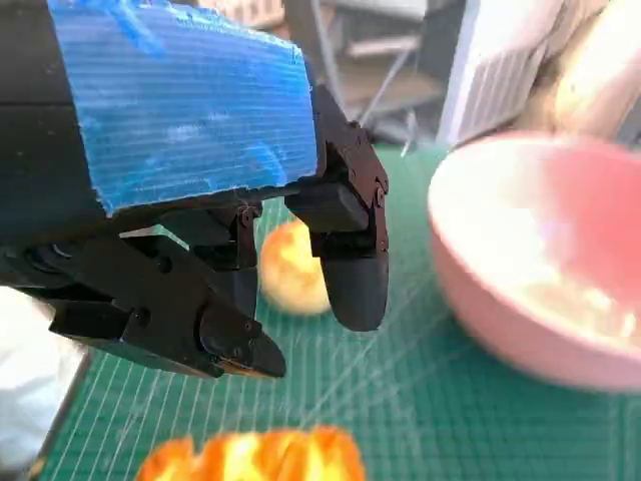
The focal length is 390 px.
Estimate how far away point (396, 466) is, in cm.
22.0
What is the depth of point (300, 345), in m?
0.277
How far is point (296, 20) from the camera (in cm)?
107.7
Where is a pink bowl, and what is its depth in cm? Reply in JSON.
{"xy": [535, 215], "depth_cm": 32.0}
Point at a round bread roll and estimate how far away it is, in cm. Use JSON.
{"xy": [292, 283], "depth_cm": 27.5}
